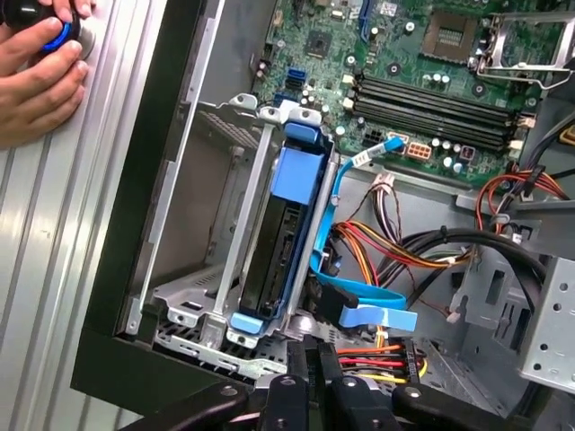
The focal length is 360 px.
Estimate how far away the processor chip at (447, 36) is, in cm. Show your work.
True size ≈ 4.1 cm
Opposite edges: (426, 32), (473, 41)
Size in the image = √((473 − 426)² + (41 − 32)²) = 48 px
Depth = focal length × true size ÷ size in the image = 360 × 4.1 ÷ 48 = 30.7 cm
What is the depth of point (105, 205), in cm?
38.4
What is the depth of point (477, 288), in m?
0.274
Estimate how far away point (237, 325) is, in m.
0.189
